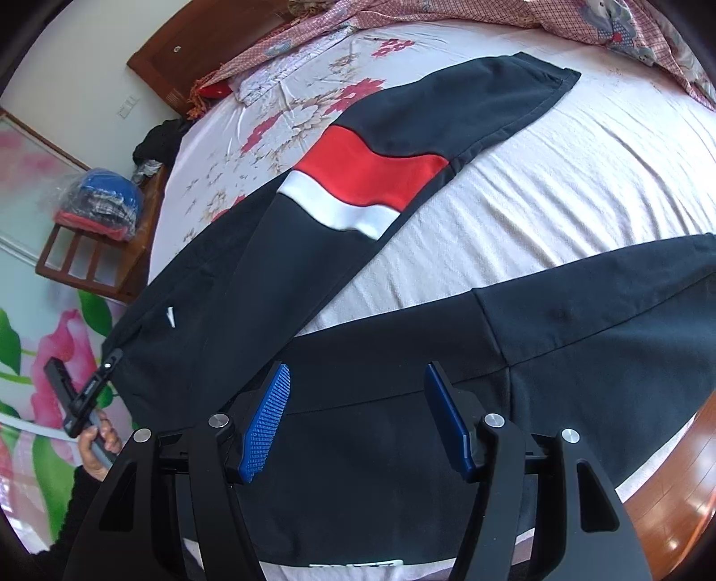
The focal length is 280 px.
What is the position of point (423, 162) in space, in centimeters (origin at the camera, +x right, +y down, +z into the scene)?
(6.2, -13.2, 23.6)

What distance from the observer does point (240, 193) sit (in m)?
0.411

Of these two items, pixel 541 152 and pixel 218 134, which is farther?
pixel 218 134

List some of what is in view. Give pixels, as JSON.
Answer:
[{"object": "pink patterned quilt", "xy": [492, 17]}]

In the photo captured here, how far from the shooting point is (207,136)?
0.700 m

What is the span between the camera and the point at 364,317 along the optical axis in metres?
0.227

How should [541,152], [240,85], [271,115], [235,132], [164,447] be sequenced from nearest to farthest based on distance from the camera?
[164,447]
[541,152]
[271,115]
[235,132]
[240,85]

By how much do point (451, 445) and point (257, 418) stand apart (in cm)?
6.3

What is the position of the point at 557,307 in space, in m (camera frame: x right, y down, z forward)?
(0.141, 0.005, 0.159)

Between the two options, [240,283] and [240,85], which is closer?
[240,283]

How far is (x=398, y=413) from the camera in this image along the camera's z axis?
7.46 inches

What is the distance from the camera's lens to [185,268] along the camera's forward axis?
32.1 centimetres

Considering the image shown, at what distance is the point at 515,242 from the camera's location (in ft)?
0.642

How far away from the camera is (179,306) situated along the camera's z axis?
326mm

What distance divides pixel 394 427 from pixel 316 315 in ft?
0.408

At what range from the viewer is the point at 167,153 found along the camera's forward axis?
101.2 cm

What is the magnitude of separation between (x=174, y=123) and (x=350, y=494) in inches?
64.00

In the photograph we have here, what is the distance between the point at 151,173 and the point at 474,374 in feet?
5.564
